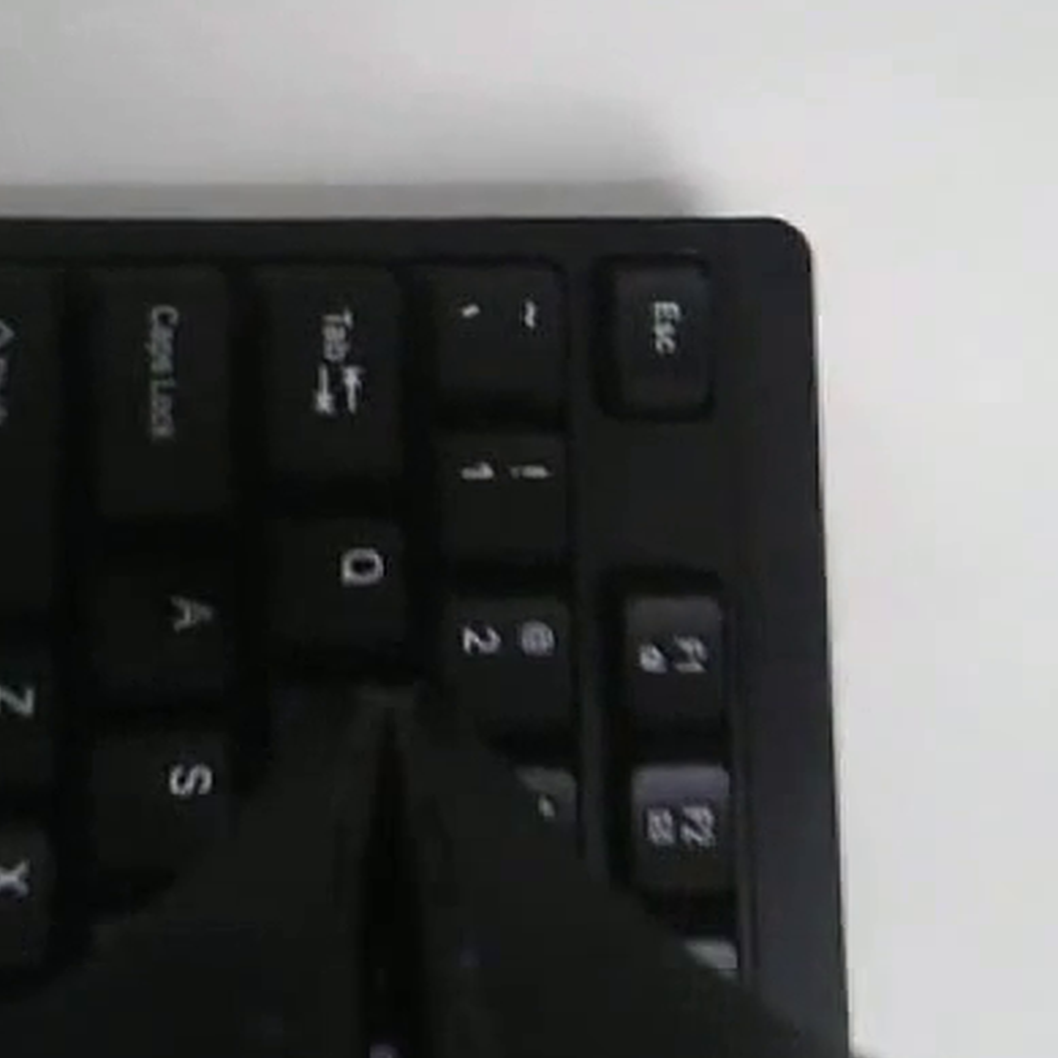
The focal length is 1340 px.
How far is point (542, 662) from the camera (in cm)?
14.9
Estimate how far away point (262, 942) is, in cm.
7.4
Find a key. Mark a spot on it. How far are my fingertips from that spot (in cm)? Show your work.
Where the fingertips would meet: at (386, 855), depth ≈ 12.0 cm
Key: at (161, 322), depth ≈ 15.0 cm
Forward = object depth - fingertip depth = 15.0 - 12.0 = 3.0 cm
Right of the fingertips ≈ -2.5 cm
Down from the fingertips ≈ -5.1 cm
Straight-line distance = √(forward² + right² + down²) = √(3.0² + (-2.5)² + (-5.1)²) = 6.4 cm
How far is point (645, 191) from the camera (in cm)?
17.6
